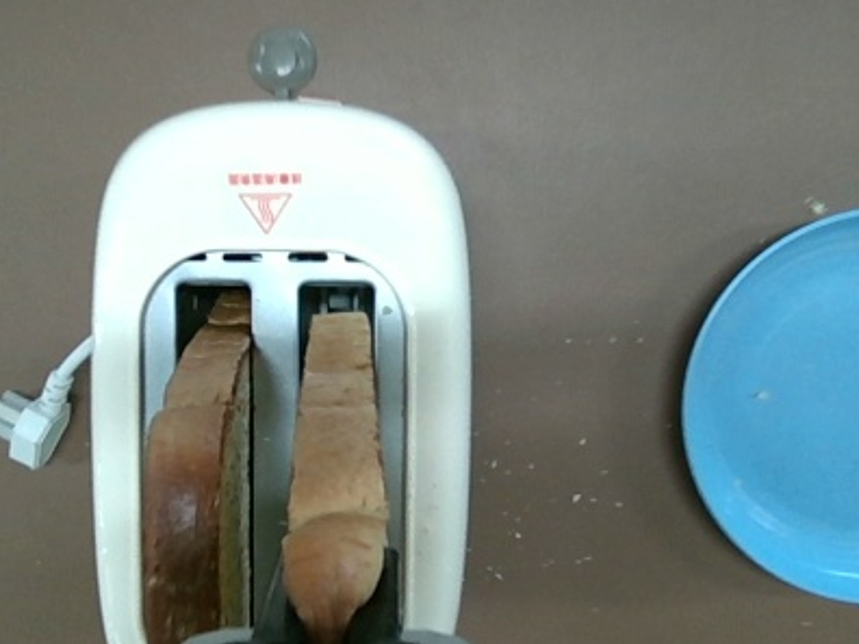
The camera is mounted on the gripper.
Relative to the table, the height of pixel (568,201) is 0cm.
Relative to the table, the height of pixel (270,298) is 16cm.
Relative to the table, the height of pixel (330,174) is 16cm.
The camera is 44cm above the table.
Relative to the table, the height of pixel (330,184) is 16cm.
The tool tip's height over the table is 28cm.
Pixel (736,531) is 2cm above the table.
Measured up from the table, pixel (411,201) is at 16cm.
